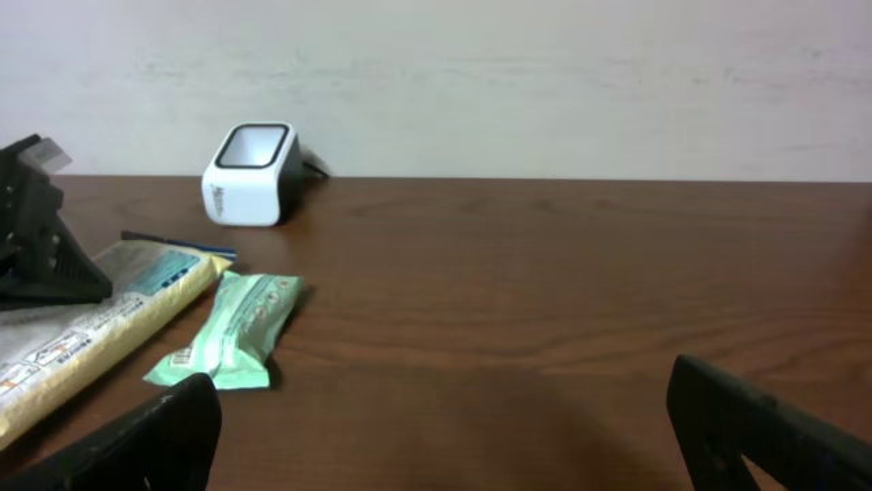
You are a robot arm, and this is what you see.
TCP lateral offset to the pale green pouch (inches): left: 5.1
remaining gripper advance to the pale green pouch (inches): 6.2
